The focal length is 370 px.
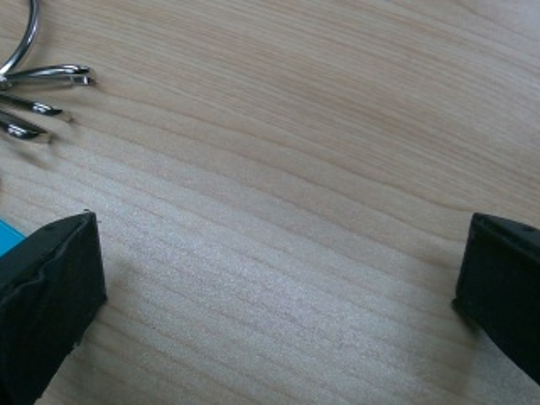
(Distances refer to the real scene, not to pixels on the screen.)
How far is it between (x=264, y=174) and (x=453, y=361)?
0.072 m

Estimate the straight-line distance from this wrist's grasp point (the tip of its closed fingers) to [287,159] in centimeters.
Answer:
2.1

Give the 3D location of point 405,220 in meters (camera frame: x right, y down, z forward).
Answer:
(0.040, 0.005, 0.111)

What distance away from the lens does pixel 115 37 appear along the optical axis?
136 millimetres

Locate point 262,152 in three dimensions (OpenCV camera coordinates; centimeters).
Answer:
(-0.3, -1.6, 11.7)

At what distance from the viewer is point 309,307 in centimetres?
9.9

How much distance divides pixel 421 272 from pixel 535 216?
0.042m

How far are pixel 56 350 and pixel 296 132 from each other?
89 mm

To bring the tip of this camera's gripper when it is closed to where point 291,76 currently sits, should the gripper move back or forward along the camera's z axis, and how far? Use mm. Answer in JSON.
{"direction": "forward", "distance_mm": 19}

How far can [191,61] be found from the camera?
132mm

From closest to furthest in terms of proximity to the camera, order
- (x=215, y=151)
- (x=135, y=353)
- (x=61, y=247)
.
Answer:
(x=61, y=247) < (x=135, y=353) < (x=215, y=151)

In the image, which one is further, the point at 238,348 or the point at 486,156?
the point at 486,156

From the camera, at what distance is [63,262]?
0.218ft

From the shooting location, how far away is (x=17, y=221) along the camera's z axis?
10.2 cm

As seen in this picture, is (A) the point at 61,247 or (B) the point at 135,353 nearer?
(A) the point at 61,247

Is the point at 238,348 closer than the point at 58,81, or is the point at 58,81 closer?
the point at 238,348

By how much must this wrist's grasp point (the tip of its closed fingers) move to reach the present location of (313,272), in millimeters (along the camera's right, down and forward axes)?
(10, 13, -10)

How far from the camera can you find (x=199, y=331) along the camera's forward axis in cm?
9.4

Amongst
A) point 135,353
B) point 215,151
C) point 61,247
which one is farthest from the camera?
point 215,151

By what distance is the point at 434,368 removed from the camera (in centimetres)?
9.6

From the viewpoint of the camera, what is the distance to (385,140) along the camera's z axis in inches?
4.80

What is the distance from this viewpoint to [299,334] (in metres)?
0.096

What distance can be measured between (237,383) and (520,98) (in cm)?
13.3

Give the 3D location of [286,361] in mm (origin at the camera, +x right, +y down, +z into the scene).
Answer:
(4, 41, 94)

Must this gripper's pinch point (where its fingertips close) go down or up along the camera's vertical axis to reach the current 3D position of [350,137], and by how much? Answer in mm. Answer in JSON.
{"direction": "up", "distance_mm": 28}

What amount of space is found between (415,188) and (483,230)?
3.7 cm
